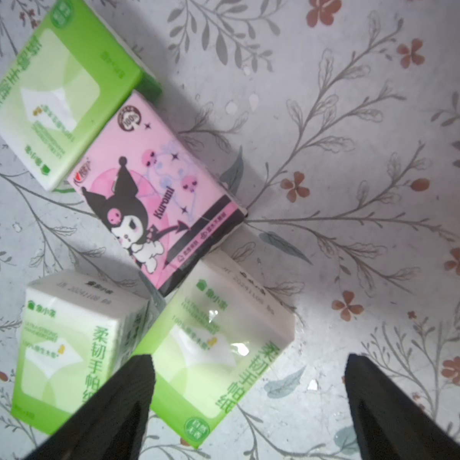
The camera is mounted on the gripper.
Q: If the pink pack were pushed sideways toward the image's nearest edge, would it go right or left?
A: Left.
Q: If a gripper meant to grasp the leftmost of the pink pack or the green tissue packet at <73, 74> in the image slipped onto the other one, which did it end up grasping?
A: The pink pack.
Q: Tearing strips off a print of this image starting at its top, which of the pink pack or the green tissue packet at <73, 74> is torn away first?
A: The green tissue packet.
